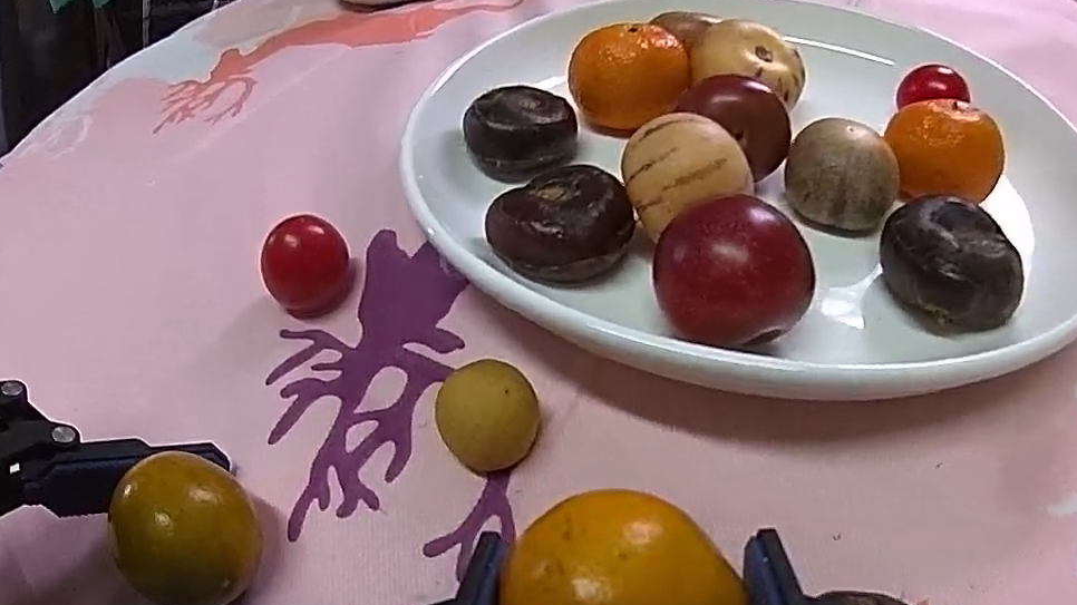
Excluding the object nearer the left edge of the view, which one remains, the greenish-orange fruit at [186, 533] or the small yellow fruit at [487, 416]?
the small yellow fruit
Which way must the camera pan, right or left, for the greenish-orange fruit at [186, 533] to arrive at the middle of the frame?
left
